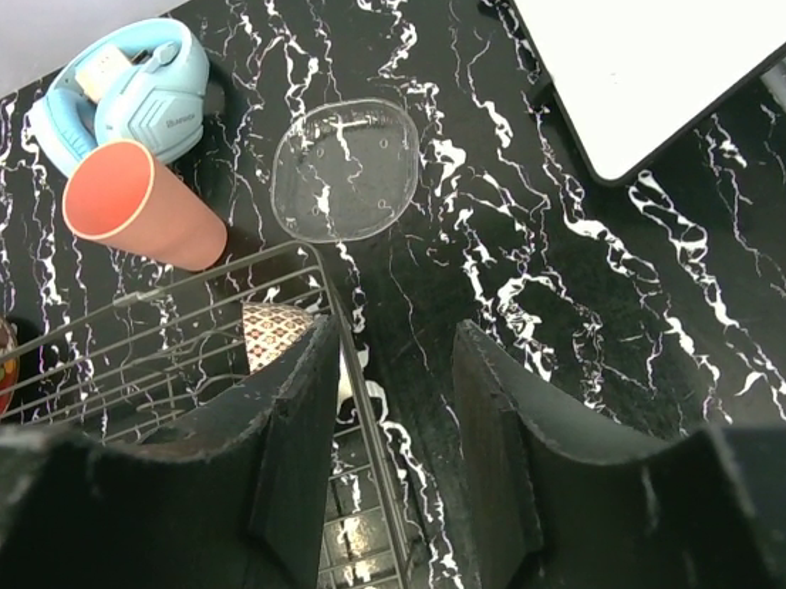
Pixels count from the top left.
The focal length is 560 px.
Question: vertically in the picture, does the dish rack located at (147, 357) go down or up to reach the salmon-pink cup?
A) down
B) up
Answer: B) up

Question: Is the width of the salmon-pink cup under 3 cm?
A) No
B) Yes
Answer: A) No

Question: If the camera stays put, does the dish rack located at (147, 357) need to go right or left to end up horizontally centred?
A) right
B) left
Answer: A) right

